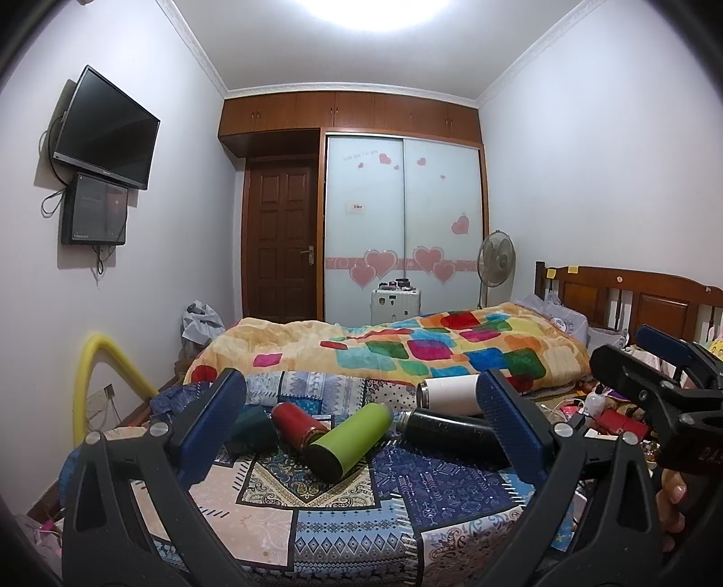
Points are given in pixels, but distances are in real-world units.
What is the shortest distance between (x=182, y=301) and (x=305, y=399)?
1.605 metres

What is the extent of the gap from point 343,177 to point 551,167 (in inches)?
66.89

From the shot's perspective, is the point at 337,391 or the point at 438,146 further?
the point at 438,146

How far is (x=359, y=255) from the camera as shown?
238.4cm

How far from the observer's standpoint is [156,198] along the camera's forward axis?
133.2cm

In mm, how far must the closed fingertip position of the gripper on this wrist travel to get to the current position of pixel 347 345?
837

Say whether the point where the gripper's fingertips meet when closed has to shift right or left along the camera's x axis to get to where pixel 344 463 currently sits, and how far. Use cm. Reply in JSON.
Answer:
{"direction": "left", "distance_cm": 2.3}

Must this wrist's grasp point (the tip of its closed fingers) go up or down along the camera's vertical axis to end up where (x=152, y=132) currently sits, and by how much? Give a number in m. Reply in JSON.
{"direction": "up", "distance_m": 0.930}

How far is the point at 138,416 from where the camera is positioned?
1.000 meters

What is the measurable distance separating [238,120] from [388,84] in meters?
1.473

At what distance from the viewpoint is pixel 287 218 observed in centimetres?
285.9

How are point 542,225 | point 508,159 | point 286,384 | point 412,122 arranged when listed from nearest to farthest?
point 286,384, point 542,225, point 508,159, point 412,122

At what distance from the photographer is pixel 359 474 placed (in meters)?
0.342

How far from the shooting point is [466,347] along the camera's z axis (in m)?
1.022

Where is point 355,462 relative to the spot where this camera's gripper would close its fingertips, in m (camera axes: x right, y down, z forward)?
(-0.008, 0.213, 0.217)

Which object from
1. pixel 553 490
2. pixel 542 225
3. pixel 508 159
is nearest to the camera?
pixel 553 490

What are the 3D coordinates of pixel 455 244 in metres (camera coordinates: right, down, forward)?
(0.857, -0.427, 2.419)

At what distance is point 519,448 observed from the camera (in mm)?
68

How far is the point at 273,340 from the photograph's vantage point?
0.984 m

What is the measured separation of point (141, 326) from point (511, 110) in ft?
10.153

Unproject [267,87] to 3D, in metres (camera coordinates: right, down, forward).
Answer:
(-0.910, -1.967, 2.041)

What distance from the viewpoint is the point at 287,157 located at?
2.790 meters

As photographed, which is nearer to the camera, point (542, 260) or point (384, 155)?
point (542, 260)

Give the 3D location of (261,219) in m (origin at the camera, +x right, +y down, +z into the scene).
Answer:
(-1.095, -0.783, 2.839)

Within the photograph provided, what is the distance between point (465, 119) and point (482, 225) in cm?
111.5

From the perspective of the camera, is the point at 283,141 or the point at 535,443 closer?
the point at 535,443

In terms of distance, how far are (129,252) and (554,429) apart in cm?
170.3
